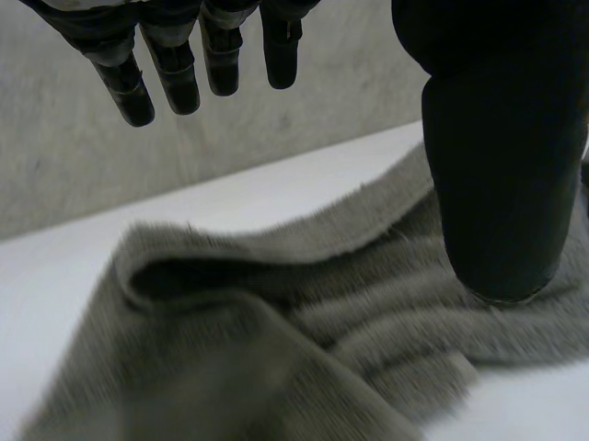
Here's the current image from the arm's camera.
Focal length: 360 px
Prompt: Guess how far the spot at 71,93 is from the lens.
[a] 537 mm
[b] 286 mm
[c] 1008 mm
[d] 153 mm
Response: a

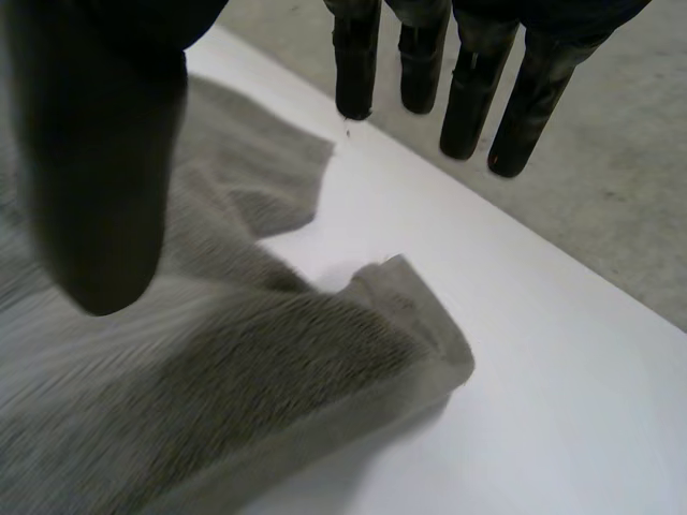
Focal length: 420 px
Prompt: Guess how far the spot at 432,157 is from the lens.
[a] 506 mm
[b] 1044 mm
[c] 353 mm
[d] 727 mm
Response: d

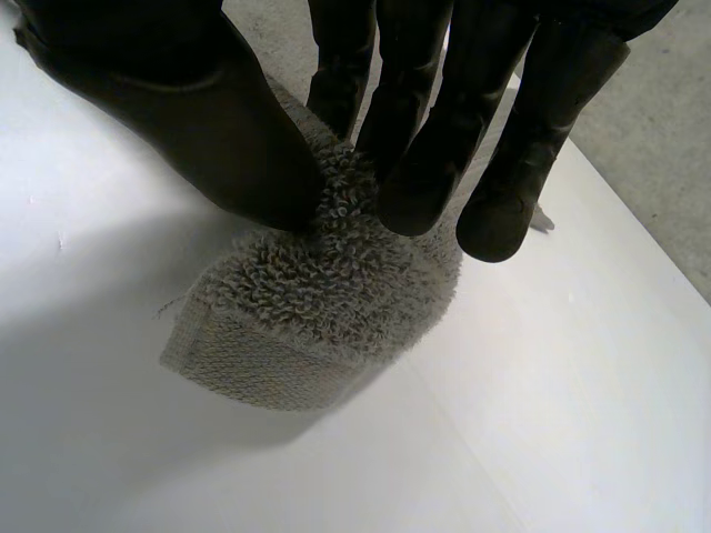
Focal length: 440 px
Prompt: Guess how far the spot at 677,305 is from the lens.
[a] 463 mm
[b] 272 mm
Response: a

